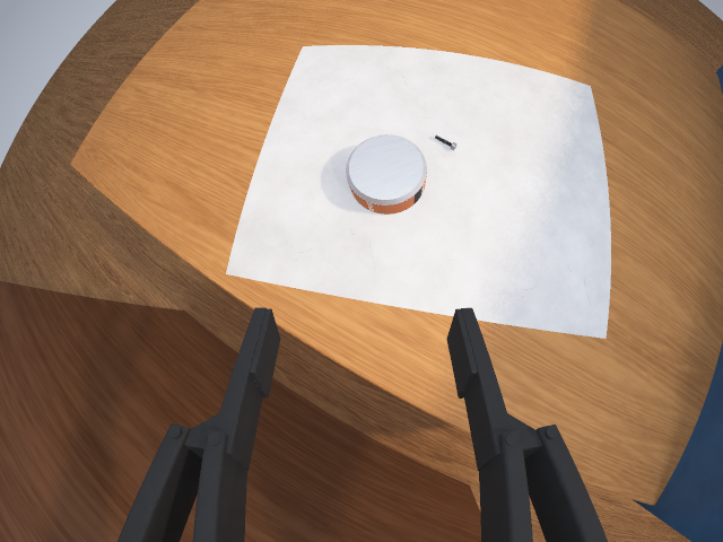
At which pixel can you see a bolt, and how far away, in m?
(446, 142), 0.344 m

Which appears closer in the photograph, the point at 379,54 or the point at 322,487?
the point at 379,54

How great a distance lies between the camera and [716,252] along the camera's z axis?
269 mm

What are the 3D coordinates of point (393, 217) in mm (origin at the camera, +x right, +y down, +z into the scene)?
(35, -58, 342)

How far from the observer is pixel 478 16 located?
38.7cm

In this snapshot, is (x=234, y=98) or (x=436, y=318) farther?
(x=234, y=98)

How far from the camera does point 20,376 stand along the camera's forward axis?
0.896 ft

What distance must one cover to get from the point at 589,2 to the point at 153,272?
169.3 centimetres

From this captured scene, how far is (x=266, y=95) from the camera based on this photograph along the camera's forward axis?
40.1 centimetres

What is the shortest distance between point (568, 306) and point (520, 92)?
11.31 inches

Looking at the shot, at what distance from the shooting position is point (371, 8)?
41.5 centimetres

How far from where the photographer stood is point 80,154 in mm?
462

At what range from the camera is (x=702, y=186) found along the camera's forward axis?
28.8 centimetres

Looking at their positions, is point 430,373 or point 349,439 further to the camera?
point 349,439

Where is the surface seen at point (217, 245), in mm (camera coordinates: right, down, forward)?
(-177, -31, 366)

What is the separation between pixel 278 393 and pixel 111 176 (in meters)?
0.768

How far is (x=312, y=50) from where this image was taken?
0.408m

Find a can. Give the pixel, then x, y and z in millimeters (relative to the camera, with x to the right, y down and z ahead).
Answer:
(386, 174), at (26, -98, 315)

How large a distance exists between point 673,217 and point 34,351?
1.040 m
